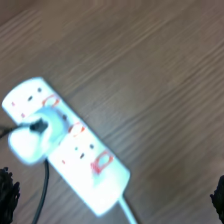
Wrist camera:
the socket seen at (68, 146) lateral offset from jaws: Left: 7 centimetres
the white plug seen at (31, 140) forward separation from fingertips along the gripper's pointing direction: 13 centimetres
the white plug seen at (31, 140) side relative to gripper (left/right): Left
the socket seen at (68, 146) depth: 26 centimetres
